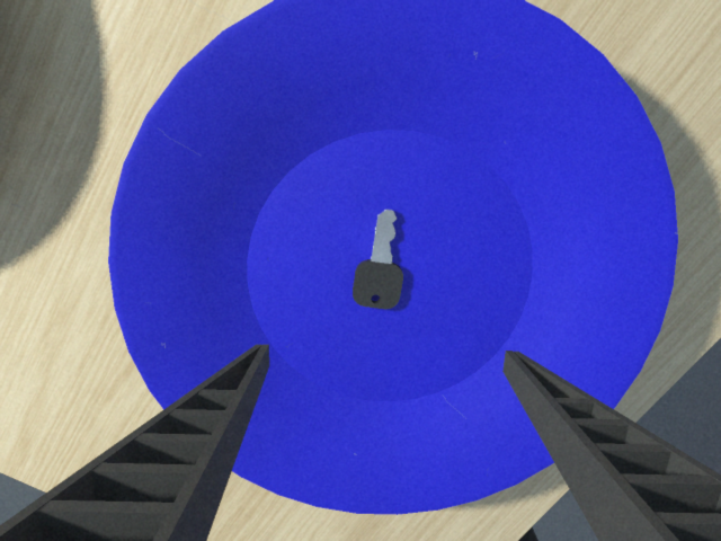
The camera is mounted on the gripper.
Operator: Are you pointing at the plate seen at (478,244) closely enough that the miss is under 0.8 in? (yes/no)
Robot: No
Operator: Which way, and how far, should the hand shift sideways to be centered on the spot at (96,322)? Reply in plain English.
Robot: Roughly 4.8 in left.
Operator: Homework: in the wrist camera image, how far above or below the gripper axis is the spot at (311,479)? Reply in plain English.
Robot: 3.4 in down in the tool frame.
